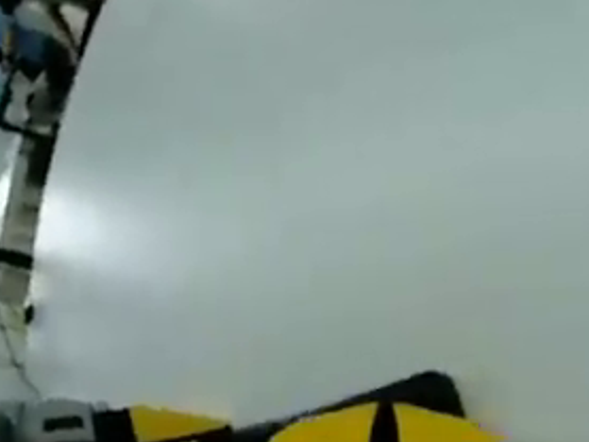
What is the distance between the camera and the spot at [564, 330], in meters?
0.108 meters
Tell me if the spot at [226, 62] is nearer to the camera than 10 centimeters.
no
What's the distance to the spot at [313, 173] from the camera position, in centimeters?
20.2 centimeters
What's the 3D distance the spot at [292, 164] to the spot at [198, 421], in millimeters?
134 millimeters
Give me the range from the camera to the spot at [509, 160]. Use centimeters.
13.2 centimeters
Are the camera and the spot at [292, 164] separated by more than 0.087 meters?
yes
